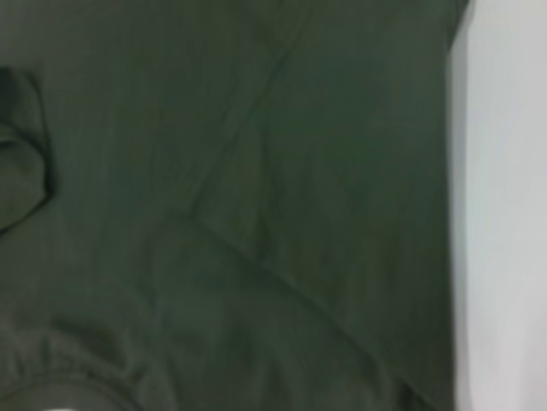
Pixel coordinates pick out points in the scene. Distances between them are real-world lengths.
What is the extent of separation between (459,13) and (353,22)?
0.058 meters

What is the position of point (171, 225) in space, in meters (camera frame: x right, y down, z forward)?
(-0.072, 0.013, 0.348)

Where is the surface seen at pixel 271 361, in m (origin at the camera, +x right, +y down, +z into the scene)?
(-0.004, 0.086, 0.289)

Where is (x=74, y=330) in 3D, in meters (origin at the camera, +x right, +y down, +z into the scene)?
(-0.145, 0.088, 0.371)

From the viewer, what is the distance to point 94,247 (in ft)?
1.255

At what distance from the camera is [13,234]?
17.04 inches

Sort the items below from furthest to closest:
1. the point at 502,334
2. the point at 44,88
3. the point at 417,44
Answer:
1. the point at 44,88
2. the point at 417,44
3. the point at 502,334

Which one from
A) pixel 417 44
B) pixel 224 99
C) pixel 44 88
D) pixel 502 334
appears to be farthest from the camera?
pixel 44 88

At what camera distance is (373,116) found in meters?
0.286

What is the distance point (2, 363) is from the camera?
40.7 cm

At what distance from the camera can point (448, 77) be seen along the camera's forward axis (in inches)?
10.69

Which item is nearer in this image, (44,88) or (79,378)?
(79,378)

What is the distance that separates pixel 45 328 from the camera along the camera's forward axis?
386mm

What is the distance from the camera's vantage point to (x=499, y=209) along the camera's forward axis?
24.6 cm

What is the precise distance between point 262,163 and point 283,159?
0.049 ft

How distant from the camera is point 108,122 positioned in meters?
0.406

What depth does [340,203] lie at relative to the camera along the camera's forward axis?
0.936ft

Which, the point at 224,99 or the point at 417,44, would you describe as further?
the point at 224,99

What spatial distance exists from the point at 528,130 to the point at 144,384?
10.44 inches

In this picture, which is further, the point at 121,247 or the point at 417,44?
the point at 121,247

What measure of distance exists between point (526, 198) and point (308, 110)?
5.11 inches

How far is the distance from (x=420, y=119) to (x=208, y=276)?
15.6 cm

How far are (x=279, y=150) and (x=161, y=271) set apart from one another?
0.114 meters
